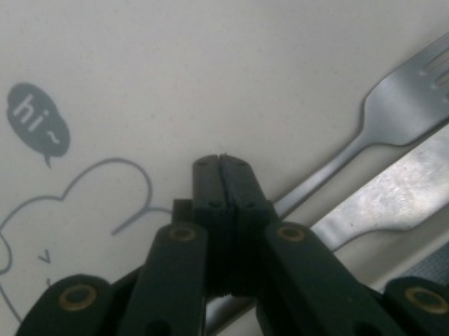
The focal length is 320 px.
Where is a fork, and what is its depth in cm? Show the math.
Position in the image: (417, 96)
Endpoints: (376, 86), (412, 142)
Span in pixels = √((412 − 376)² + (142 − 86)²) = 67 px
True span ≈ 2.3 cm
Distance from the camera = focal length × true span / span in pixels = 320 × 2.3 / 67 = 11.0 cm
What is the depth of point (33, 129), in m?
0.12
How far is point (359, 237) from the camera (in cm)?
10.7
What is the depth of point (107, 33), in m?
0.12
